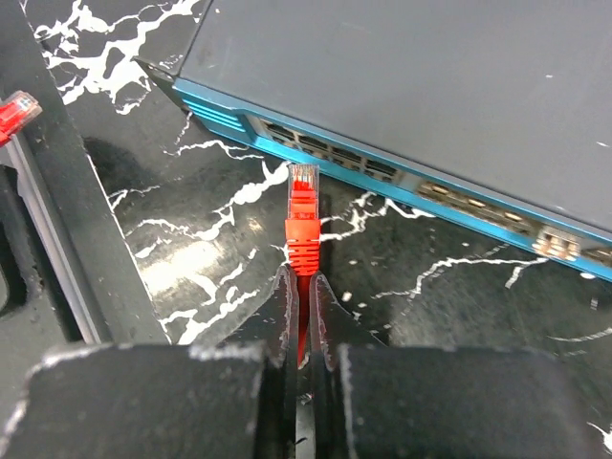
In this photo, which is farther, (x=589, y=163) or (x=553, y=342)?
(x=553, y=342)

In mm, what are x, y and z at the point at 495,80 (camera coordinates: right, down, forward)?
(64, -52, 127)

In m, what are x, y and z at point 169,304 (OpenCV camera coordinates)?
(-0.064, 0.033, 0.172)

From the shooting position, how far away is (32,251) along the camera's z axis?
0.181 metres

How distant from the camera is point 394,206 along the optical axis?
16.8 cm

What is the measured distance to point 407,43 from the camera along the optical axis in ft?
0.430

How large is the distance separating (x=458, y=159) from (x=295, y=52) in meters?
0.069

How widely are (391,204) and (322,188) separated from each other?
3.2 centimetres

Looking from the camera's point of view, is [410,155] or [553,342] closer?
[410,155]

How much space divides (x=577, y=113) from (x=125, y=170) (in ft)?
0.618

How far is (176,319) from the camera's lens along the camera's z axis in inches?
6.72

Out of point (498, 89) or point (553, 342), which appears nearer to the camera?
point (498, 89)

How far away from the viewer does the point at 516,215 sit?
135 mm

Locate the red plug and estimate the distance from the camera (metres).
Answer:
(302, 225), 0.135 metres

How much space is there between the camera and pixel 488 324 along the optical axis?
0.159 m

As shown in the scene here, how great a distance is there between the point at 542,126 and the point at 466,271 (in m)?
0.065

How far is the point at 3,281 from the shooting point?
171mm

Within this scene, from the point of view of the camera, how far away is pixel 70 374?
0.033 m
